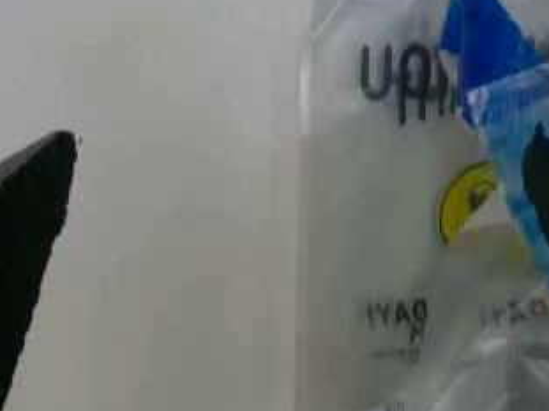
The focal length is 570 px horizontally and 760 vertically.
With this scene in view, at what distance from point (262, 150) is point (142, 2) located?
124mm

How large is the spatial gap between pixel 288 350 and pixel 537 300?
19.1cm

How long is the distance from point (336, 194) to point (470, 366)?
14.3cm

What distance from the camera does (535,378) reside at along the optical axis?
0.438 m

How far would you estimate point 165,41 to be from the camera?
1.371 ft

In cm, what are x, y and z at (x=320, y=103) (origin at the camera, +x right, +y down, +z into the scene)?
(3.2, -5.5, 40.2)

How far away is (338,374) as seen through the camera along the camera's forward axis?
1.450 ft

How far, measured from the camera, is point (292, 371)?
18.75 inches

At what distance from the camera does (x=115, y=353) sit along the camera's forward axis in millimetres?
455

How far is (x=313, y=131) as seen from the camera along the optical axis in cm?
40.4

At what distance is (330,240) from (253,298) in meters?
0.081

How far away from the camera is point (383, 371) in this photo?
0.445 m

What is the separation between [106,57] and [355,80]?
0.183m

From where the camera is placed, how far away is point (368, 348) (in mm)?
442

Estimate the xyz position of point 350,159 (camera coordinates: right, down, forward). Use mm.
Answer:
(54, -25, 412)

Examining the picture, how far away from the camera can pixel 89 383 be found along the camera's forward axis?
45.6 cm

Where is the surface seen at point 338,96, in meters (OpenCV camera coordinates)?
(0.045, -0.059, 0.402)

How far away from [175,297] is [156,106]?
0.115 m
